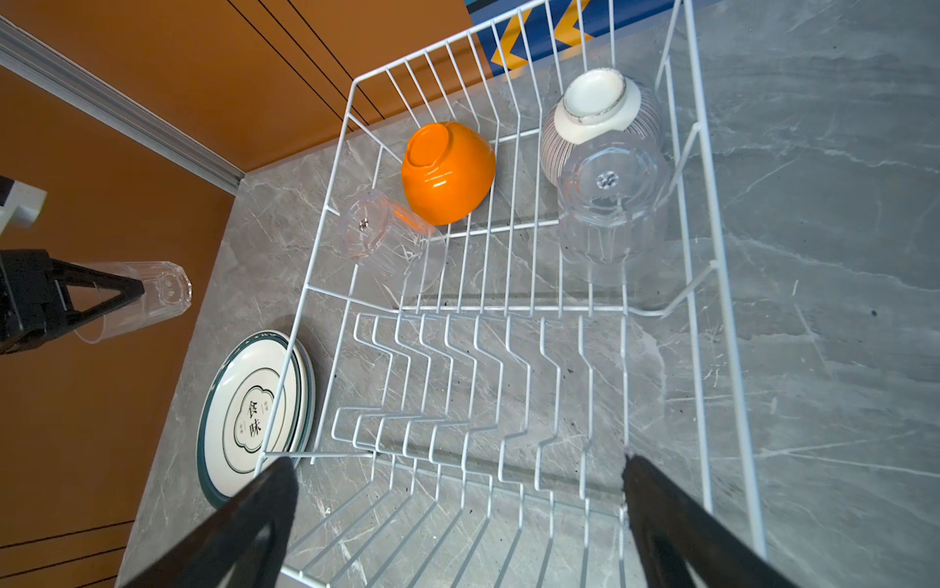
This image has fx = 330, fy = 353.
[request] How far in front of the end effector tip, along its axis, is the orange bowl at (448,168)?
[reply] The orange bowl at (448,168) is 29.6 cm ahead.
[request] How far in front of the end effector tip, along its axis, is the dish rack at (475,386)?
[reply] The dish rack at (475,386) is 19.0 cm ahead.
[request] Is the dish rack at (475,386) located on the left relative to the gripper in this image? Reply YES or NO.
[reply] NO.
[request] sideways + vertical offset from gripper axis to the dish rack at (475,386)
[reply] Move the gripper 1.9 cm to the right and 14.6 cm down.
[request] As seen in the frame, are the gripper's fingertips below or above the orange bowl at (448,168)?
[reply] In the frame, the gripper's fingertips are below the orange bowl at (448,168).
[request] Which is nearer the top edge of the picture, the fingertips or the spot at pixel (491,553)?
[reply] The fingertips are nearer the top of the picture than the spot at pixel (491,553).
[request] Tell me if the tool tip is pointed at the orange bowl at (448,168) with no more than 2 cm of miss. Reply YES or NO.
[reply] NO.
